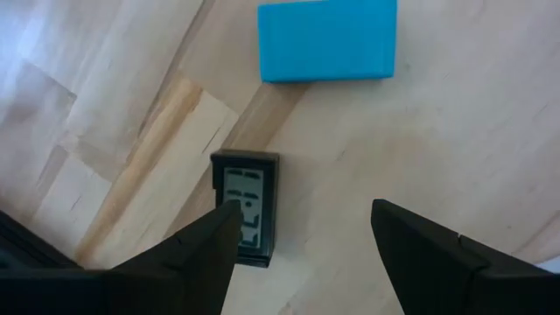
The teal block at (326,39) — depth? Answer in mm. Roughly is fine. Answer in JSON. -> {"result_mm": 121}
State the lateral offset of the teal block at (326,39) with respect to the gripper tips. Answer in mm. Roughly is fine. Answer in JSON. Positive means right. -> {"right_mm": 9}
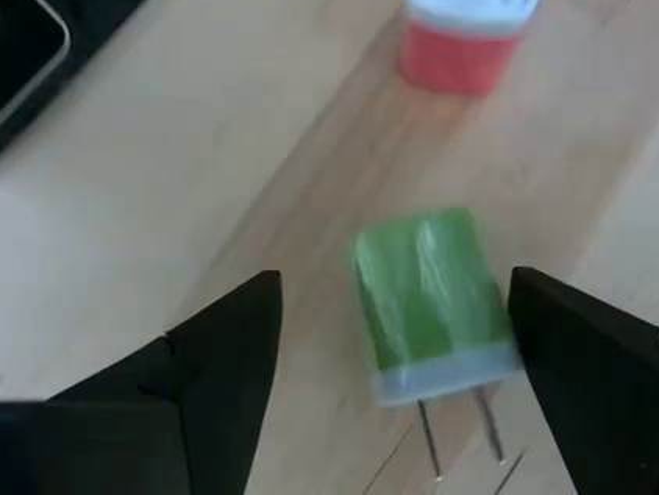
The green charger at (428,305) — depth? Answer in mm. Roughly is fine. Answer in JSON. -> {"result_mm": 95}
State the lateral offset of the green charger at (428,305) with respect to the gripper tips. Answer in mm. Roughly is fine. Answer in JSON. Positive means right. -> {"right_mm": 2}
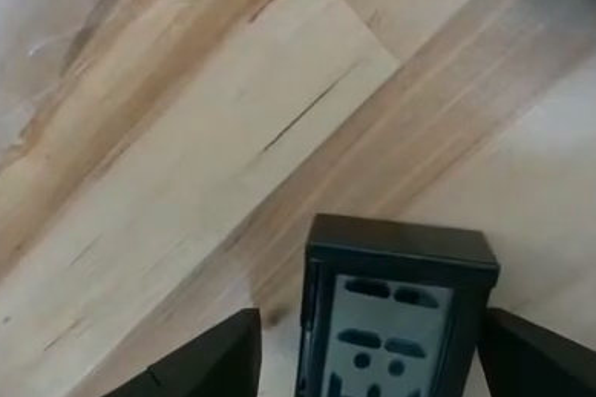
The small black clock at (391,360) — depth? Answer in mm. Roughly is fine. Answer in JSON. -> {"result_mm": 90}
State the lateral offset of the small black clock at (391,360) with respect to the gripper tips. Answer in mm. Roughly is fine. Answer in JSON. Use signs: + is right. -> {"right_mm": 1}
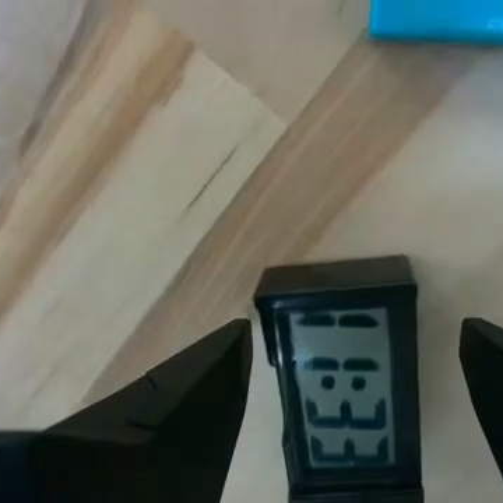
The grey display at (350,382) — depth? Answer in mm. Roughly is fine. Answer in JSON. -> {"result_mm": 93}
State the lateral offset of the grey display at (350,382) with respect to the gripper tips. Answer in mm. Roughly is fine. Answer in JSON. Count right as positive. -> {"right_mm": -4}
